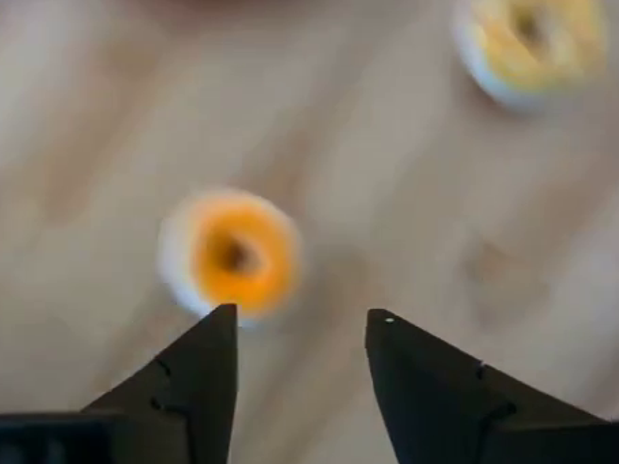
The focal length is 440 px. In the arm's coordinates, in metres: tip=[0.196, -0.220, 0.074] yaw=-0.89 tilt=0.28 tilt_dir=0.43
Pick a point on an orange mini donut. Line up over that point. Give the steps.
Orange mini donut: pixel (229, 253)
Spot straight below the gripper: (279, 281)
Offset right in the image ≈ -0.021 m
Offset up in the image ≈ 0.012 m
Image right, in the arm's axes = (cos(yaw), sin(yaw)) = (cos(-0.89), sin(-0.89)) = (0.629, -0.777)
Image up, in the arm's axes = (-sin(yaw), cos(yaw)) = (0.777, 0.629)
Move = offset right · image right + offset up · image up = -0.021 · (0.629, -0.777) + 0.012 · (0.777, 0.629) = (-0.004, 0.024) m
Target = tip + move = (0.196, -0.220) + (-0.004, 0.024) = (0.192, -0.196) m
Length of the move = √((-0.004)² + 0.024²) = 0.024 m
Lined up before moving (within 0.02 m)? 0.024 ≥ 0.02, so no
